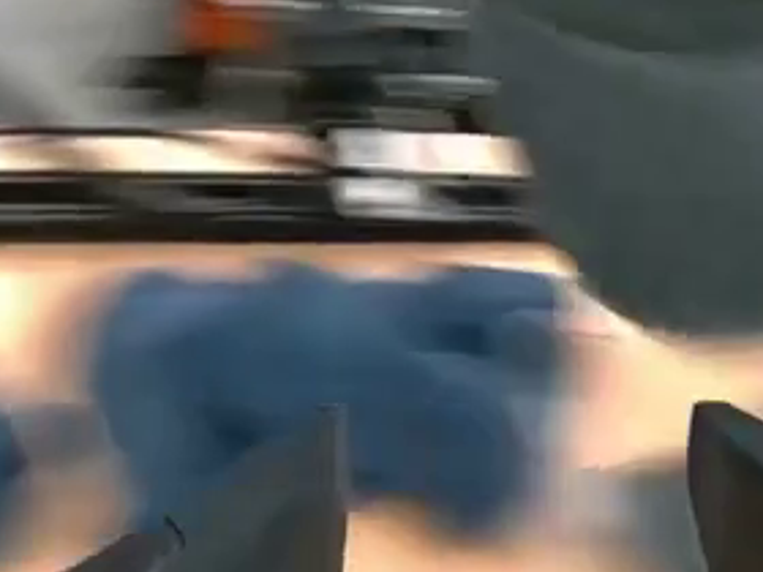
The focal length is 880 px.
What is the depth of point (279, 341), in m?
0.461
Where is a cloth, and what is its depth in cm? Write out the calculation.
Pixel: (227, 355)
Edge pixels: (92, 392), (547, 404)
Apparent span = sqrt((547 - 92)**2 + (404 - 392)**2) = 455 px
Actual span ~ 23.7 cm
Depth = focal length * actual span / apparent span = 880 * 23.7 / 455 = 45.8 cm
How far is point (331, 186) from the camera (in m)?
0.663
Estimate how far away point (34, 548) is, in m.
0.413
